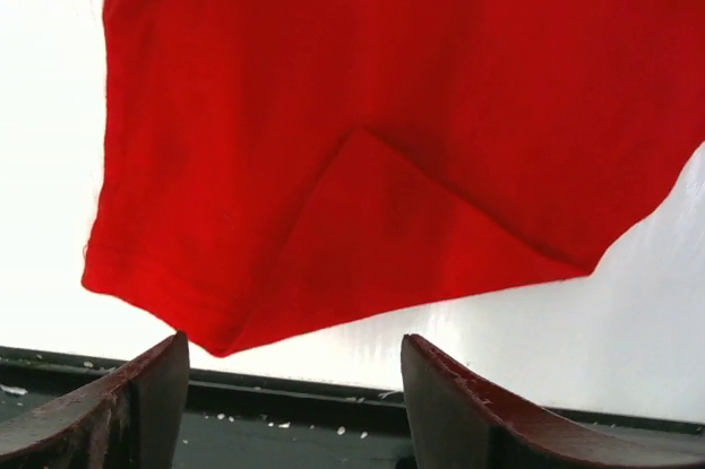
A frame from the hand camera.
Input: Is the black base rail at (280, 452) less than 7 centimetres away from the gripper tips or not?
Output: no
